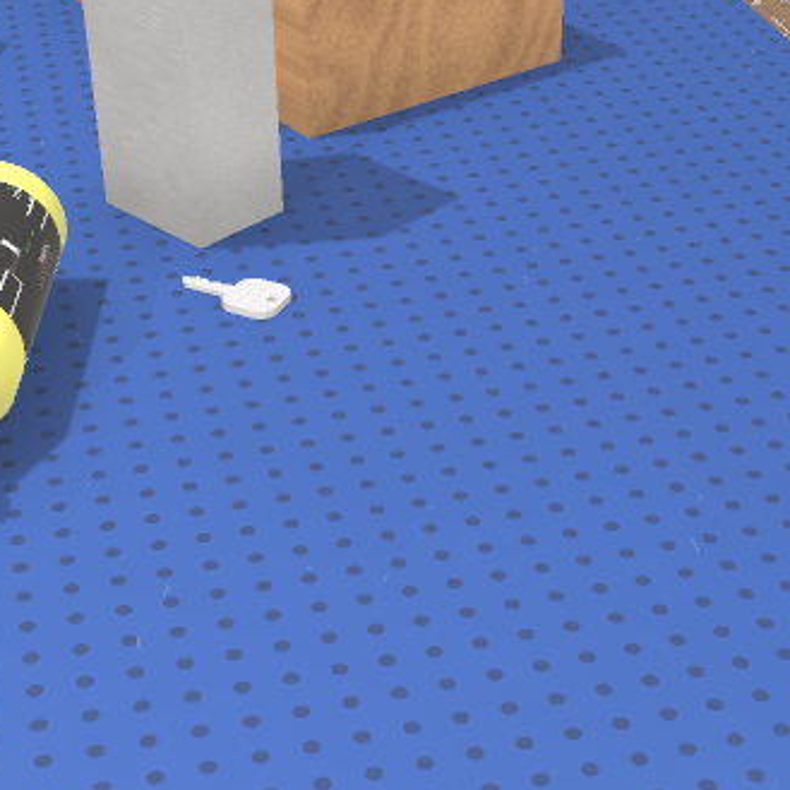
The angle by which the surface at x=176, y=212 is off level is 90°.
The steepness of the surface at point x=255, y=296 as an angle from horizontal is 0°.
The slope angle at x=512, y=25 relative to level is 90°.
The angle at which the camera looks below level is 34°.
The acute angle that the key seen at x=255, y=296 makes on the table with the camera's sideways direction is 27°.
